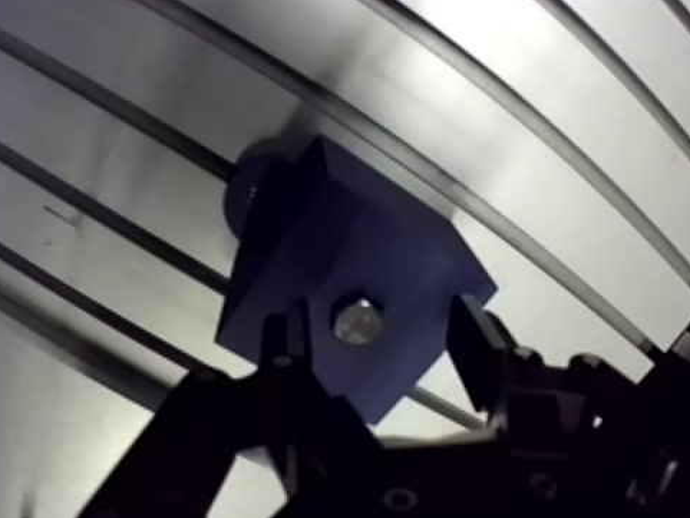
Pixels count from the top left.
### Compute the depth of the surface at (312, 230) in camera coordinates. Report lengths in centimetres. No need to be exact. Number only.
18

### Tell me the distance from the camera to the slotted aluminium table at (511, 116). Report lengths in centimetres. No need to be exact. Number only.
24

### What's the depth of the surface at (93, 314) in this frame in centimetres? No need to be exact. Number only.
27

### Find the depth of the dark blue block at (355, 266). Report lengths in centimetres. No need to be exact. Number only.
19

### I need to know if the surface at (125, 419) is closer than 20cm to the camera.
no

### At what distance from the camera does the surface at (409, 428) appear in centimetres? No need to be exact. Number only.
31

### Which is nearer in depth, the surface at (38, 16) or the surface at (600, 284)?
surface at (38, 16)

